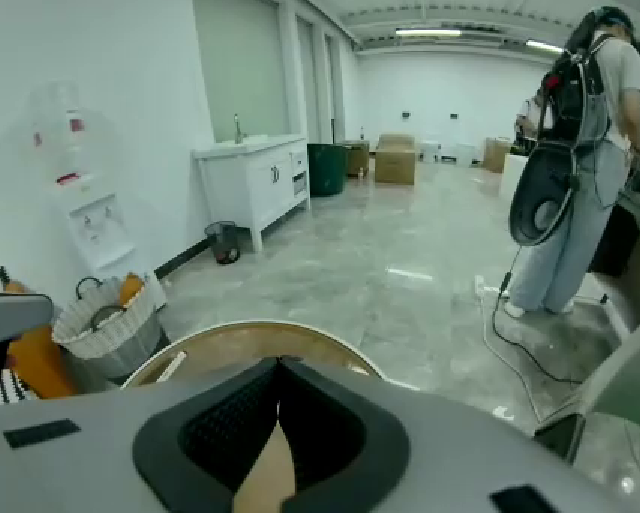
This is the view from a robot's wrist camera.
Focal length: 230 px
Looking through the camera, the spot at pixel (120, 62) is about 74cm away.
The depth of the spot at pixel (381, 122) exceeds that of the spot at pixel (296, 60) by 259cm.
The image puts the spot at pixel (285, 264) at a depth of 156cm.
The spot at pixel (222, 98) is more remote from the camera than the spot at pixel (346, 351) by 116cm.
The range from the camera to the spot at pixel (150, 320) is 77cm.
